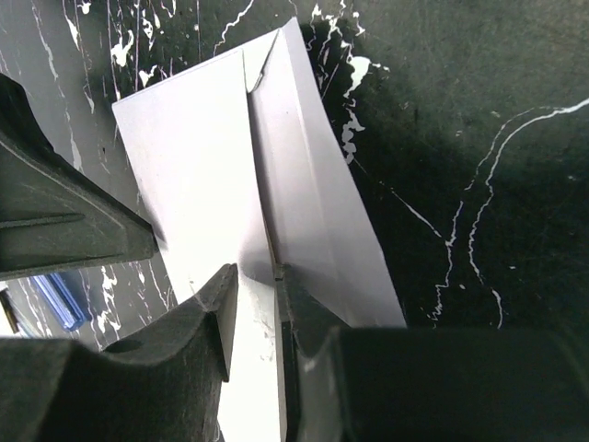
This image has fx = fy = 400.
[INFO] the surface at column 79, row 365 or the surface at column 418, row 315 farther away: The surface at column 418, row 315.
[INFO] depth reading for the surface at column 279, row 278: 0.133 meters.
[INFO] the surface at column 356, row 98 distance from lens: 0.108 meters.
[INFO] camera-to-surface at column 174, row 96 distance: 0.154 meters.
[INFO] the surface at column 483, row 157 vs the surface at column 18, row 315 nearer: The surface at column 483, row 157.
[INFO] the surface at column 279, row 278 distance from the surface at column 18, row 315: 0.687 meters.
[INFO] distance between the surface at column 79, row 365 and the surface at column 174, row 96: 0.133 meters.
